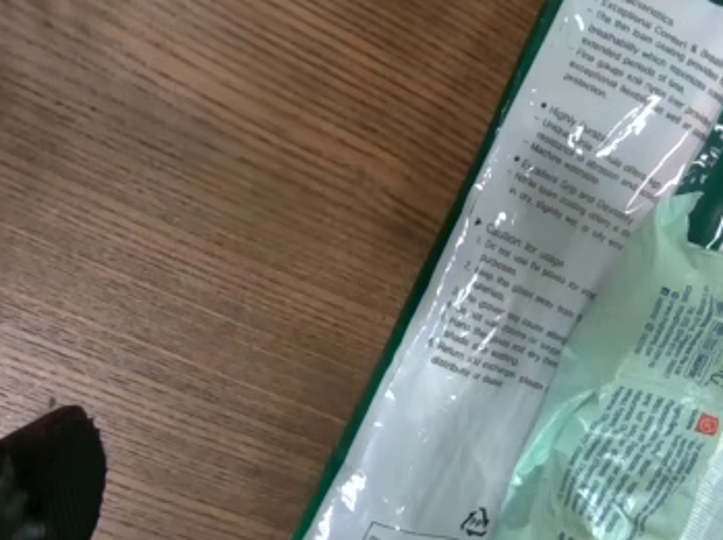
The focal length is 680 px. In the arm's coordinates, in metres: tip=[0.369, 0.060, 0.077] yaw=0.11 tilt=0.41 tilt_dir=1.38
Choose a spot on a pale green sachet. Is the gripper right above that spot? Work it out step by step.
Pale green sachet: pixel (707, 350)
Where the gripper would land: (408, 309)
Offset right in the picture ≈ 0.063 m
Offset up in the picture ≈ -0.001 m
Picture right, in the arm's axes = (cos(yaw), sin(yaw)) = (cos(0.11), sin(0.11)) = (0.994, 0.110)
Picture up, in the arm's axes = (-sin(yaw), cos(yaw)) = (-0.110, 0.994)
Move = offset right × picture right + offset up × picture up = 0.063 × (0.994, 0.110) + (-0.001) × (-0.110, 0.994) = (0.063, 0.006) m
Goal = tip + move = (0.369, 0.060) + (0.063, 0.006) = (0.432, 0.066) m
Distance to move = √(0.063² + 0.006²) = 0.063 m
Lined up (within 0.02 m)? 0.063 ≥ 0.02, so no
